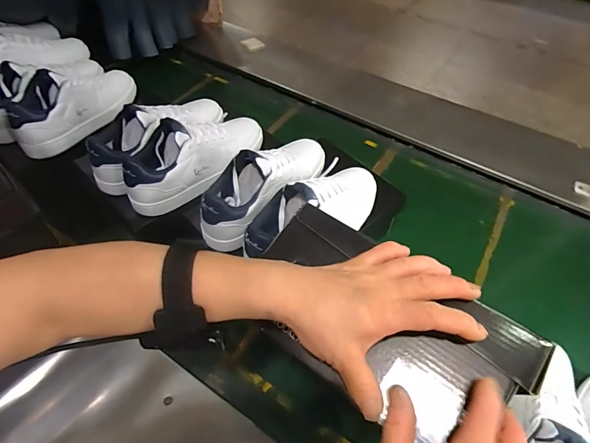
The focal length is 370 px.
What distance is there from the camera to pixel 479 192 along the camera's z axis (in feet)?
2.859

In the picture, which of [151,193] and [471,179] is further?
[471,179]

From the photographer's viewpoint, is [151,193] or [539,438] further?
[151,193]

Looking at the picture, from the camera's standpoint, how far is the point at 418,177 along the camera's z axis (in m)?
0.892

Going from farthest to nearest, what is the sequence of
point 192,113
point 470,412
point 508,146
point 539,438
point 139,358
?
point 508,146 > point 192,113 > point 139,358 > point 539,438 > point 470,412

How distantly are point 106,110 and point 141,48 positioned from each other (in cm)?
39.0

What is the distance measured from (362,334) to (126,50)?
1.084 meters

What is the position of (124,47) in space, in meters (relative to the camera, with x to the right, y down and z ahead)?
(-0.472, -0.481, 1.024)

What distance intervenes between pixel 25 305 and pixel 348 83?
100.8 centimetres

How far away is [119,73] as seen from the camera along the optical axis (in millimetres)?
824

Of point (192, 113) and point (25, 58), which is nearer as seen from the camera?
point (192, 113)

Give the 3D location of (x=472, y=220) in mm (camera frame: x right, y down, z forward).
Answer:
(393, -2, 819)

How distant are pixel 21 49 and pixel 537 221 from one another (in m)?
1.180

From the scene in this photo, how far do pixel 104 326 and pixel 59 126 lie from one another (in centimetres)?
57.2

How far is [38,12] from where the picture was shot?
0.816 meters

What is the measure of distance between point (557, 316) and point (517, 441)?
1.830ft

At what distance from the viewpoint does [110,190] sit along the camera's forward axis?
0.643 metres

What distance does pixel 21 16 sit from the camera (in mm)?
818

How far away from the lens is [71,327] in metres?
0.267

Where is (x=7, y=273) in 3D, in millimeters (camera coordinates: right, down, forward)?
(-198, 36, 255)

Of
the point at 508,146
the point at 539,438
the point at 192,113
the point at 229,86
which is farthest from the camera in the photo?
the point at 229,86

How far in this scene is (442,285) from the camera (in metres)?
0.282

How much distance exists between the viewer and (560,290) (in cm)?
72.5
